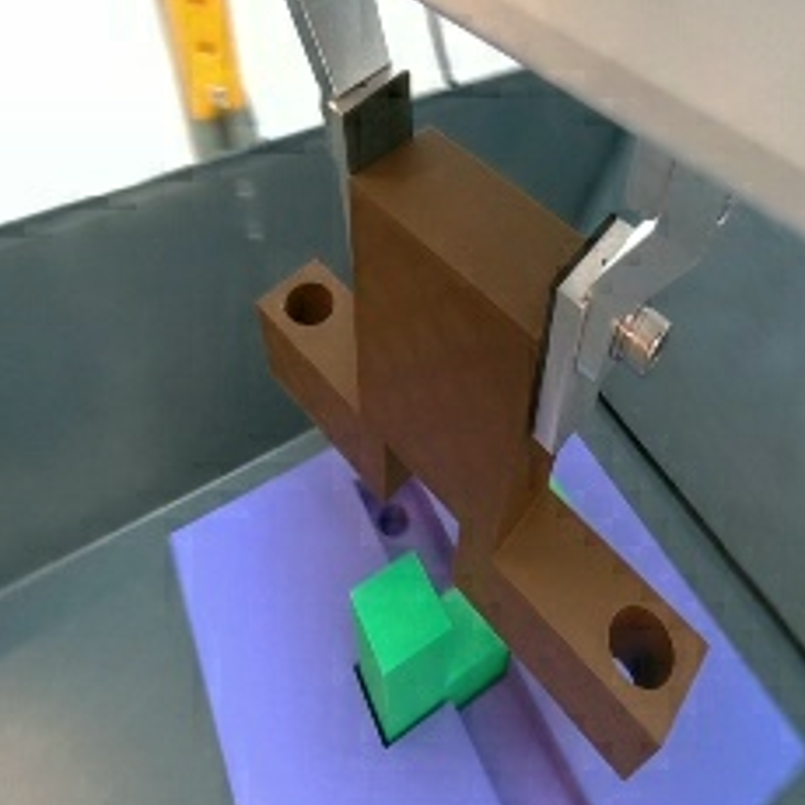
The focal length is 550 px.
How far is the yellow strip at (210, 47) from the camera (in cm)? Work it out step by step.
True span ≈ 3.2 cm
Edges: (179, 55), (234, 42)
Apparent span = sqrt((234 - 179)^2 + (55 - 42)^2) = 57 px
Depth = focal length * true span / apparent span = 550 * 3.2 / 57 = 30.9 cm
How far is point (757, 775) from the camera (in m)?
0.24
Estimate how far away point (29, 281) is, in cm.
27.5
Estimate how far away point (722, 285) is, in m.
0.37
